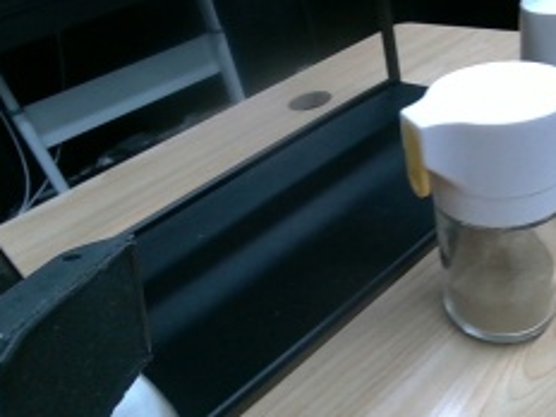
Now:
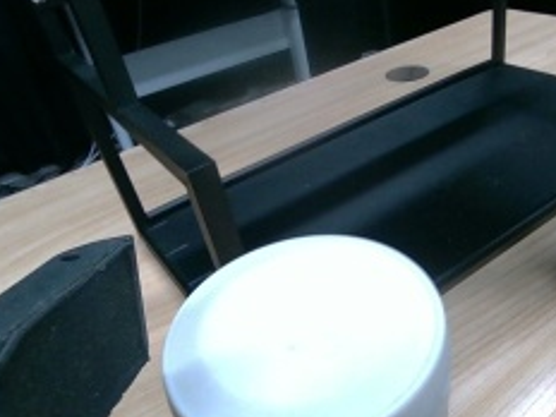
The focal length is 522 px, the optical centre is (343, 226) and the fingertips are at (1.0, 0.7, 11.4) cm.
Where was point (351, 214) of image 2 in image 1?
[246, 260]
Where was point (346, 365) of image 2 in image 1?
out of view
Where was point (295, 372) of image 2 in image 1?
out of view
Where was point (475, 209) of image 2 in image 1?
[363, 244]
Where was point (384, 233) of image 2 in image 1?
[276, 278]
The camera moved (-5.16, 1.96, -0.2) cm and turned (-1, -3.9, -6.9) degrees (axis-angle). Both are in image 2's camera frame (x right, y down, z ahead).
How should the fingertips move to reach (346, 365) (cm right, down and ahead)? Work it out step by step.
Same point in image 1: out of view, so can't triangulate
Depth ~ 9.4 cm
Right of the camera = (x - centre x) * depth / focal length = (346 - 343) * 9.4 / 522 = 0.1 cm
Down from the camera = (y - centre y) * depth / focal length = (365 - 226) * 9.4 / 522 = 2.5 cm
From the fingertips = (right, down, depth) - fingertips = (0.1, 2.5, 9.4) - (1.0, 0.7, 11.4) = (-0.9, 1.8, -2.0) cm
Between the fingers? maybe
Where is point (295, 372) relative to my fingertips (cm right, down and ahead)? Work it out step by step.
Same point in image 1: out of view, so can't triangulate
Depth ~ 9.4 cm
Right of the camera = (x - centre x) * depth / focal length = (295 - 343) * 9.4 / 522 = -0.9 cm
Down from the camera = (y - centre y) * depth / focal length = (372 - 226) * 9.4 / 522 = 2.6 cm
From the fingertips = (right, down, depth) - fingertips = (-0.9, 2.6, 9.4) - (1.0, 0.7, 11.4) = (-1.9, 1.9, -2.0) cm
Between the fingers? maybe
